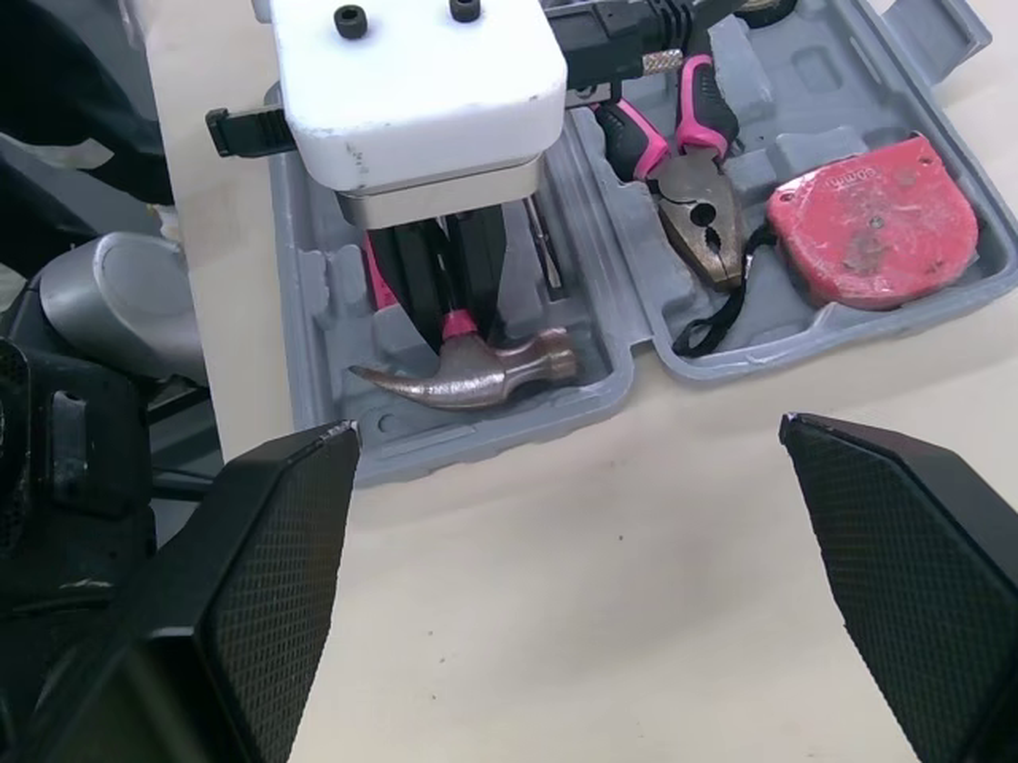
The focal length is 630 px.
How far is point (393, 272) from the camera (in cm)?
19.3
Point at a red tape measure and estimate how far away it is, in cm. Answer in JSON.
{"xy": [870, 218], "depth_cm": 21.1}
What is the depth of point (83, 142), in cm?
90.1
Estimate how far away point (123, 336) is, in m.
0.360
